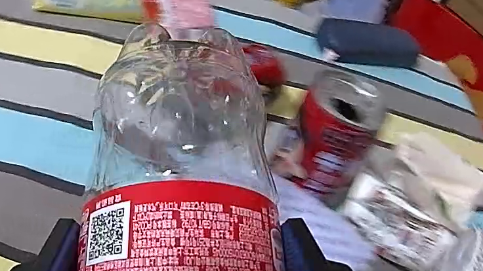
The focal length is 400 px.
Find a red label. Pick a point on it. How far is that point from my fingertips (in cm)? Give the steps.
Where the fingertips would meet: at (182, 225), depth ≈ 13.1 cm
Red label: at (163, 239), depth ≈ 8.9 cm
Forward = object depth − fingertip depth = 8.9 − 13.1 = -4.2 cm
Right of the fingertips ≈ -0.4 cm
Down from the fingertips ≈ -0.8 cm
Straight-line distance = √(forward² + right² + down²) = √((-4.2)² + (-0.4)² + (-0.8)²) = 4.3 cm
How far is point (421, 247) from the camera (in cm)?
20.6
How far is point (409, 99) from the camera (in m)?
0.373
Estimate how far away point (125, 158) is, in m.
0.107
